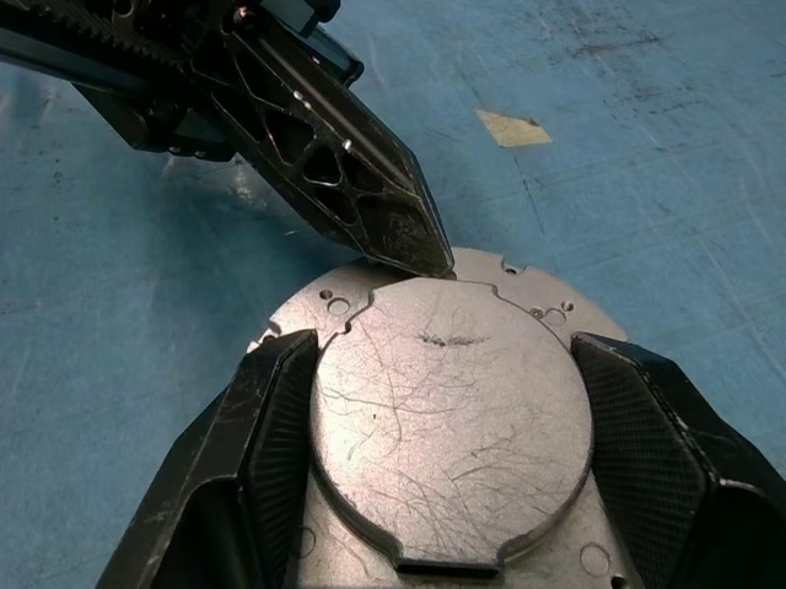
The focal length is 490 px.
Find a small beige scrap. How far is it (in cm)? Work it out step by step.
Location: (511, 131)
Edges: (485, 127), (550, 138)
Size in the image = sqrt((550 - 485)^2 + (138 - 127)^2) = 66 px
True size ≈ 2.7 cm
Depth = focal length * true size / size in the image = 490 * 2.7 / 66 = 20.0 cm
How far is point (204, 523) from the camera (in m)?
0.060
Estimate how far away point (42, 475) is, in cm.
11.9
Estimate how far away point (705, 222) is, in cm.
17.8
